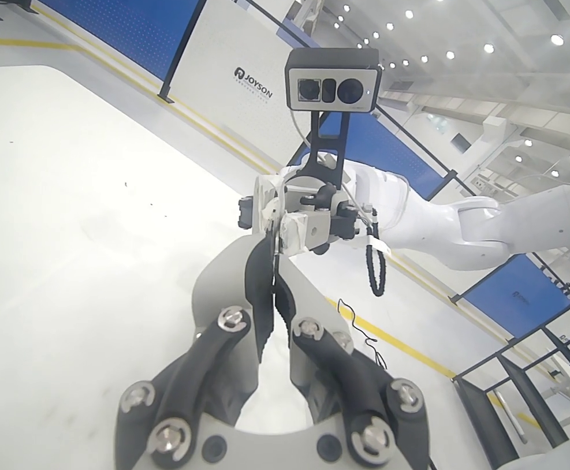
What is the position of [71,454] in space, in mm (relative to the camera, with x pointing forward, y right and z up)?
(154, -139, -141)

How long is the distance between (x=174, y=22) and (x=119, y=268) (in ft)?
9.70

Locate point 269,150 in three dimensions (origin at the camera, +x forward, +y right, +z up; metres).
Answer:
(2.997, -0.165, 0.890)

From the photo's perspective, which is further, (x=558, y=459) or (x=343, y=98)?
(x=558, y=459)

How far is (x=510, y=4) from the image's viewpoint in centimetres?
343.0

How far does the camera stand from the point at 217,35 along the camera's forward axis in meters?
2.48

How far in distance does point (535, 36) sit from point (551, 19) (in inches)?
15.02

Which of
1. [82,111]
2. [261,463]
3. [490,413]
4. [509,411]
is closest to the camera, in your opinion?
[261,463]

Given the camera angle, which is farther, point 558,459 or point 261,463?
point 558,459

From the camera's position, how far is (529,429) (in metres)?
2.13

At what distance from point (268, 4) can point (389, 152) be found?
336.7 cm

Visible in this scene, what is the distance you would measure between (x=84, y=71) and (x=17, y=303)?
9.187 feet

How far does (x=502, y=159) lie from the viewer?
16.294ft

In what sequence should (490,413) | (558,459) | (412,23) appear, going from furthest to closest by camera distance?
1. (412,23)
2. (490,413)
3. (558,459)

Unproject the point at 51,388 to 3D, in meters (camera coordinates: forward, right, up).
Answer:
(0.174, -0.165, -0.108)

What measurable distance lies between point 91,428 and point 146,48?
3.18 metres

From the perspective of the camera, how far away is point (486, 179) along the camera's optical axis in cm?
512.5

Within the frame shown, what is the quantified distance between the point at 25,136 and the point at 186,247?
0.24 metres

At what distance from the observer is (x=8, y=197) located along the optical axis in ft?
0.86

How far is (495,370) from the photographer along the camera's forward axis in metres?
2.56

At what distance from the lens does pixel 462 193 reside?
132.50 inches

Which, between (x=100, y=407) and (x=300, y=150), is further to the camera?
(x=300, y=150)

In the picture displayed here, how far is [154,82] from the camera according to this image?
2668 millimetres
